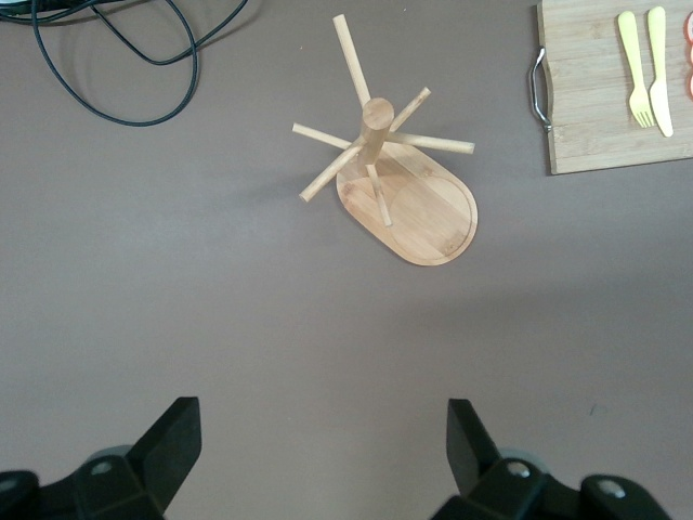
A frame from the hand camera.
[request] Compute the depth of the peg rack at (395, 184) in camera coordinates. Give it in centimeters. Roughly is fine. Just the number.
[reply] 60
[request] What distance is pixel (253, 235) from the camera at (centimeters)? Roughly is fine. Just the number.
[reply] 61
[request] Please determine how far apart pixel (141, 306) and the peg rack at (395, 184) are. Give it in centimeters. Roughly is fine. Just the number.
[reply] 41
